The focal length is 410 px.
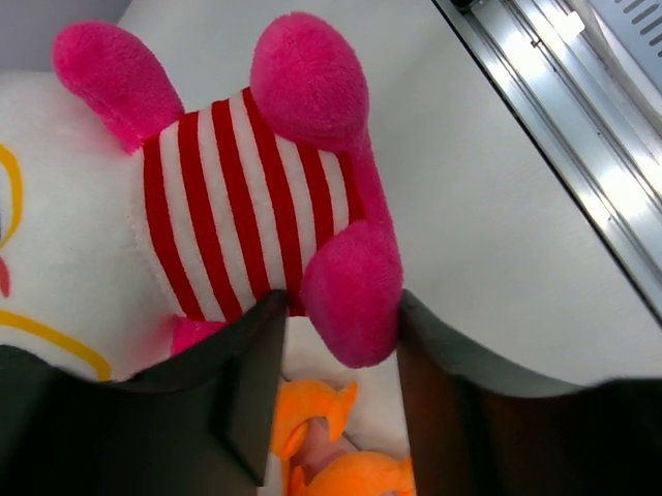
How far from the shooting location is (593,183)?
34.4cm

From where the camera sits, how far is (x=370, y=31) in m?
0.420

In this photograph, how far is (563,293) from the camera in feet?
1.197

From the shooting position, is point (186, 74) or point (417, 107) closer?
point (417, 107)

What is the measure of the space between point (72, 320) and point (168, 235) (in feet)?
0.124

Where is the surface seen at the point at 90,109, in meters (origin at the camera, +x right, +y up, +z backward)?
(-0.081, 0.046, -0.132)

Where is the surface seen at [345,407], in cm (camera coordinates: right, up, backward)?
(1.1, -17.7, -44.8)

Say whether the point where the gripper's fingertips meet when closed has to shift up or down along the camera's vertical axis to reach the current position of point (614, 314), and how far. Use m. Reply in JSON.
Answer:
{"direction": "down", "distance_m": 0.038}

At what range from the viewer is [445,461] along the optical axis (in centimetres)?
7.5

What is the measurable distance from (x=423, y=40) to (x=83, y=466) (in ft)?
1.435

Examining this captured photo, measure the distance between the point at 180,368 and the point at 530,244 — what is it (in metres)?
0.364

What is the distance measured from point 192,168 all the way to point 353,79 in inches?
2.25

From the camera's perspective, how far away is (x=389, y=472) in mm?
423

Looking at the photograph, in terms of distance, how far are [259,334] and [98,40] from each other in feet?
0.329

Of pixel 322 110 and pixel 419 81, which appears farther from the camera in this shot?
pixel 419 81

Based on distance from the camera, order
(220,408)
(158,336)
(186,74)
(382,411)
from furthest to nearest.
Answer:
(186,74) → (382,411) → (158,336) → (220,408)

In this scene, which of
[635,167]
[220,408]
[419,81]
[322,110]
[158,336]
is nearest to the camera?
[220,408]

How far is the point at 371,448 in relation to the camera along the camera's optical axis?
480 millimetres

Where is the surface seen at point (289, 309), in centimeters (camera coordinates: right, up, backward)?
(-1.7, -2.1, -14.3)

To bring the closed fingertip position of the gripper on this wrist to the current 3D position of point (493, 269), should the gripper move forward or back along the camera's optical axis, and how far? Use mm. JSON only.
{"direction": "forward", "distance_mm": 241}

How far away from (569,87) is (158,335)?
37.2 cm

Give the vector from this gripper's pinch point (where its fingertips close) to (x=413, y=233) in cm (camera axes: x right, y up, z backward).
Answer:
(8.0, 3.6, -27.6)

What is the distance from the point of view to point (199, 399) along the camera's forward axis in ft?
0.198

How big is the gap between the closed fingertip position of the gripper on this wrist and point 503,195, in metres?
0.287

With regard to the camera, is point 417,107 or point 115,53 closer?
point 115,53

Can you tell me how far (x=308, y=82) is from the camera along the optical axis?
0.108m

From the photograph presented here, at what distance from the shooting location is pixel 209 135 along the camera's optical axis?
128 mm
